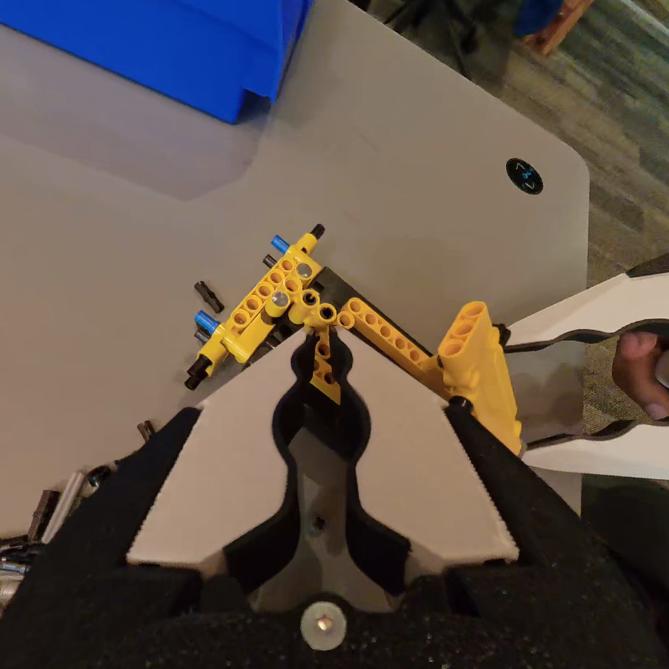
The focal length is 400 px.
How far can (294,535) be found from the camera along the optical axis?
0.244 ft

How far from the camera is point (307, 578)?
0.485ft

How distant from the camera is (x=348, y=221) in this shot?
23.9 centimetres

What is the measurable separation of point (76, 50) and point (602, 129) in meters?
2.622

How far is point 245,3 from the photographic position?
17.9 centimetres

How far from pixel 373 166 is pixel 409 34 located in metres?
1.881

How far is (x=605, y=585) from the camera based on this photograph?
5.8cm

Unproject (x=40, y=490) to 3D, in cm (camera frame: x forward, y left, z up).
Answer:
(13.1, 10.2, -5.4)

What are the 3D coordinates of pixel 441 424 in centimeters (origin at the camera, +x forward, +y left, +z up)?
(9.0, -2.4, -2.1)

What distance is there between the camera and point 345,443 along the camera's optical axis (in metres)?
0.172

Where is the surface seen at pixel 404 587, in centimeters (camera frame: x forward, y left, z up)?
(6.7, -1.2, -4.5)

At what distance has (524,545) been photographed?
2.50 inches

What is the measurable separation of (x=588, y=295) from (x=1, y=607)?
238 mm

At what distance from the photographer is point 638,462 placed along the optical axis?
0.152 m

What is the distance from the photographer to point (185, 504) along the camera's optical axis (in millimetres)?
69
